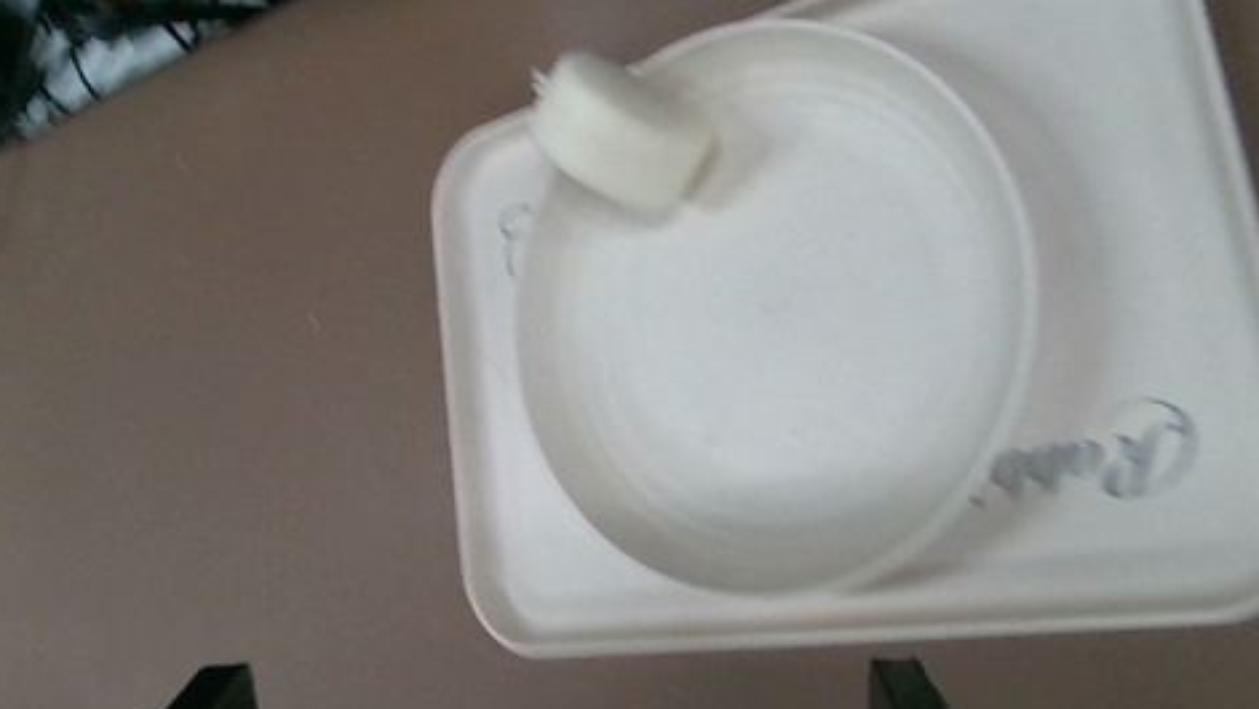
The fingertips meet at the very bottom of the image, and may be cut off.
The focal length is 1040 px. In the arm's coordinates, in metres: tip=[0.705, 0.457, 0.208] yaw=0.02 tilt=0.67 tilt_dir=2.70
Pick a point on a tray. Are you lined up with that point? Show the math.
Tray: pixel (1156, 496)
Going straight down, the gripper lands at: (967, 567)
Error right in the image ≈ 0.056 m
Error up in the image ≈ 0.022 m
Image right, in the arm's axes = (cos(yaw), sin(yaw)) = (cos(0.02), sin(0.02)) = (1.000, 0.020)
Image up, in the arm's axes = (-sin(yaw), cos(yaw)) = (-0.020, 1.000)
Move = error right · image right + error up · image up = 0.056 · (1.000, 0.020) + 0.022 · (-0.020, 1.000) = (0.056, 0.023) m
New position = tip + move = (0.705, 0.457) + (0.056, 0.023) = (0.761, 0.480) m
Length of the move = √(0.056² + 0.023²) = 0.061 m
Lined up (within 0.02 m)? 0.061 ≥ 0.02, so no
